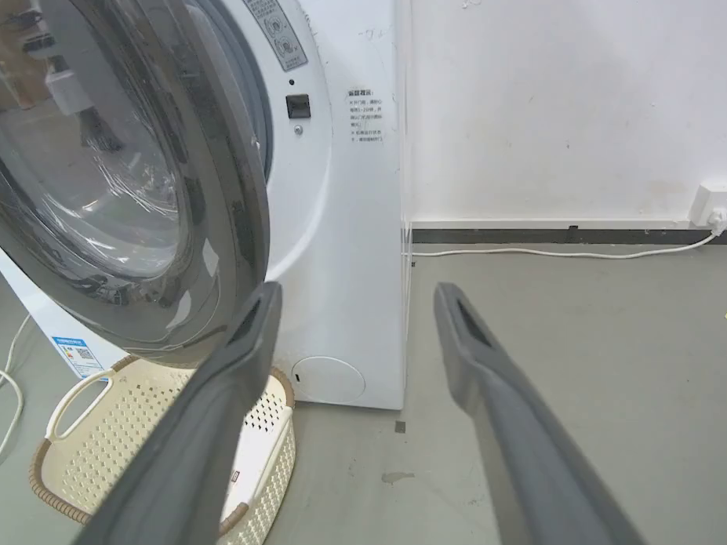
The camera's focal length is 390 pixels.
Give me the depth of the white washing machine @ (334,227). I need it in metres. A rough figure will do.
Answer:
around 0.42 m
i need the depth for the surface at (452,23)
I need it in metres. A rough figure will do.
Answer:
around 0.74 m
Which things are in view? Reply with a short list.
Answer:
Washing machine, laundry basket, gripper fingers, wall, floor, white cable, wall socket
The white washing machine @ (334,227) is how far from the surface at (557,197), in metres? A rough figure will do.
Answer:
around 0.70 m
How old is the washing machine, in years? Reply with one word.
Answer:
Unknown
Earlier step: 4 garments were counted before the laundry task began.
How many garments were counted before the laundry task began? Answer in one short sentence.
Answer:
4 garments were counted.
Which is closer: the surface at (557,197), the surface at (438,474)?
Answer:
the surface at (438,474)
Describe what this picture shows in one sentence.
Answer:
A gripper's two grey fingers point toward a white front-loading washing machine with its round door open, with a cream perforated basket on the grey floor below.
